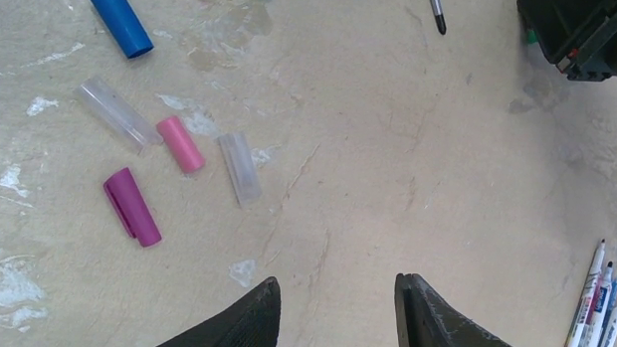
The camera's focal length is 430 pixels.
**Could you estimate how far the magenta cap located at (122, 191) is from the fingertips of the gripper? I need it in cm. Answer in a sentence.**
Measured from the fingertips, the magenta cap located at (122, 191) is 13.9 cm away.

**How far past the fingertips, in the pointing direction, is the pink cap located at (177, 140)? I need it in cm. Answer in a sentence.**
Only counting the approach direction, the pink cap located at (177, 140) is forward of the fingertip plane by 10.1 cm.

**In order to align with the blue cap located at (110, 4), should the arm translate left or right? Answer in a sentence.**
From the hand's current position, the blue cap located at (110, 4) is to the left.

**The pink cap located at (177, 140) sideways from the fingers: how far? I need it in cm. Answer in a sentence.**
Compared with the fingertips, the pink cap located at (177, 140) sits off to the side by 9.5 cm left.

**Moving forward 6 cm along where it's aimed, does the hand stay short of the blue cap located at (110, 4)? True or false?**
true

